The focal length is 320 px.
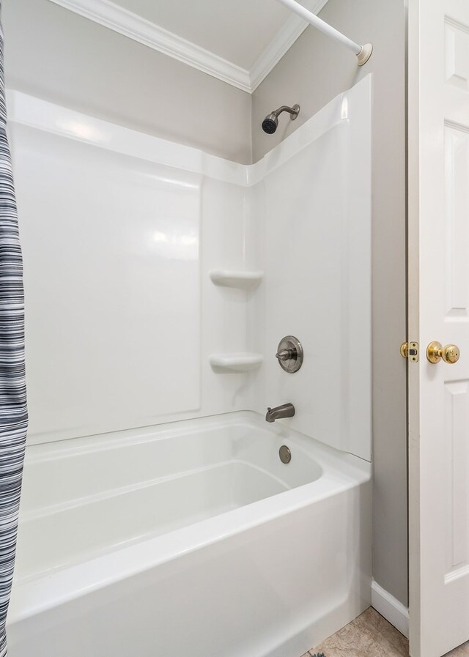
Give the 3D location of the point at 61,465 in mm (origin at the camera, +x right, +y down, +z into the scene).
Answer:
(-739, 584, 1350)

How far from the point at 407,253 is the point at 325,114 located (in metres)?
0.73

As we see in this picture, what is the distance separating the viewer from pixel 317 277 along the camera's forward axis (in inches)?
54.4

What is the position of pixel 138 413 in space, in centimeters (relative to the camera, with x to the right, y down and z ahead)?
(-47, 41, 154)

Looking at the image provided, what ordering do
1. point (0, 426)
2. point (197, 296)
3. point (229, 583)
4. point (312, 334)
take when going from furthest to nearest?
point (197, 296), point (312, 334), point (229, 583), point (0, 426)

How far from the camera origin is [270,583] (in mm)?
940

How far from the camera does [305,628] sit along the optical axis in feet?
3.33

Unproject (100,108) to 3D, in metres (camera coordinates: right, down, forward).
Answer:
(-0.63, -1.03, 1.48)

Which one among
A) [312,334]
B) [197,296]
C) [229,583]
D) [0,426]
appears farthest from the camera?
[197,296]

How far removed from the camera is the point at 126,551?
0.80 meters

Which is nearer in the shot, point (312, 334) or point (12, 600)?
point (12, 600)

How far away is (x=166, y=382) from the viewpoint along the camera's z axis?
1.61 m

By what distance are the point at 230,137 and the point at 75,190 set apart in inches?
37.9

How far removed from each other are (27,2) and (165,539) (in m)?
2.12

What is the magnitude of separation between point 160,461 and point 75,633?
34.1 inches

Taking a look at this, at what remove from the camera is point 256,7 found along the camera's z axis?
147 centimetres

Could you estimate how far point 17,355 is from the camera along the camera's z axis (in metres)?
0.66

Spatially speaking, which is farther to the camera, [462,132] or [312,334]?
[312,334]

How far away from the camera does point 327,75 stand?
135cm

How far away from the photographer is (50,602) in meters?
0.67

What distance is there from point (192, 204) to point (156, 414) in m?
1.10

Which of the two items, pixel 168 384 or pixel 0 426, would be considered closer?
pixel 0 426

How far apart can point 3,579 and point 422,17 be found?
1726 millimetres
